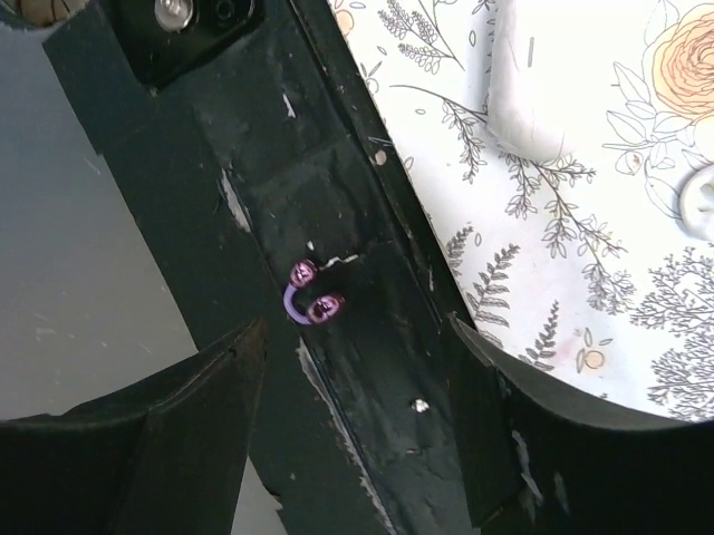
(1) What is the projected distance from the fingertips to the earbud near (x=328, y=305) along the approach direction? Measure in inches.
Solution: 1.4in
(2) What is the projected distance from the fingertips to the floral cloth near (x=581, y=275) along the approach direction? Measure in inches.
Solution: 1.2in
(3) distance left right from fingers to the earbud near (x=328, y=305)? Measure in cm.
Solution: 1.2cm left
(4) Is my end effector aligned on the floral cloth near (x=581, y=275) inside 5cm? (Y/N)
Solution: N
